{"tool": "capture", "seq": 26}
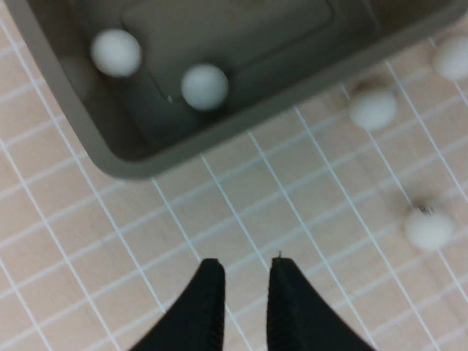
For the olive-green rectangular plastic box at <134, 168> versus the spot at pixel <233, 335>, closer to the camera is the olive-green rectangular plastic box at <134, 168>.
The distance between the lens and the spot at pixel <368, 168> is 398mm.
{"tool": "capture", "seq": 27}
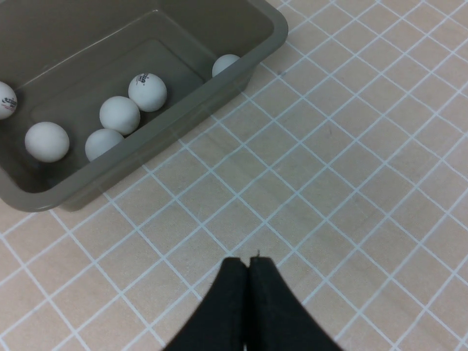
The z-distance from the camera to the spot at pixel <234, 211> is 433mm.
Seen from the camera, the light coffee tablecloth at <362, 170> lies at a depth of 464mm.
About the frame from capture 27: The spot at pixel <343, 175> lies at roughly 460mm from the camera.
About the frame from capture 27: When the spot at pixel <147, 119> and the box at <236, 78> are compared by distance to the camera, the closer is the box at <236, 78>.
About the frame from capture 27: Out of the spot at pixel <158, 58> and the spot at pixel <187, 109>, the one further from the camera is the spot at pixel <158, 58>.
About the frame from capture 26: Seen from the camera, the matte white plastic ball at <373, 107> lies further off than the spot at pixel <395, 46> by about 55mm.
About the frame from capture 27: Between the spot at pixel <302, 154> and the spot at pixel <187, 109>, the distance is 150mm.
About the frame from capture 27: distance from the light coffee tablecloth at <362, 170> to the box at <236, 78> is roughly 169mm
